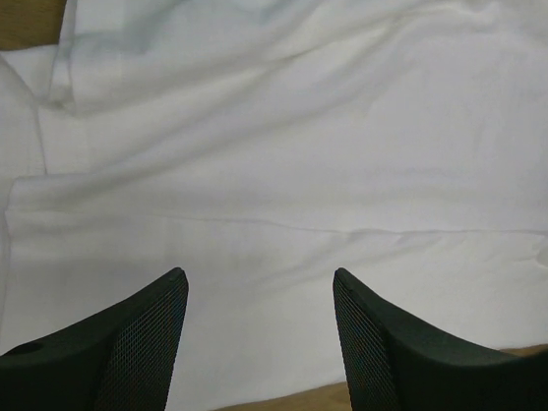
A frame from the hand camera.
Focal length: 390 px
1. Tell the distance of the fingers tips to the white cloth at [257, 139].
roughly 0.115 m
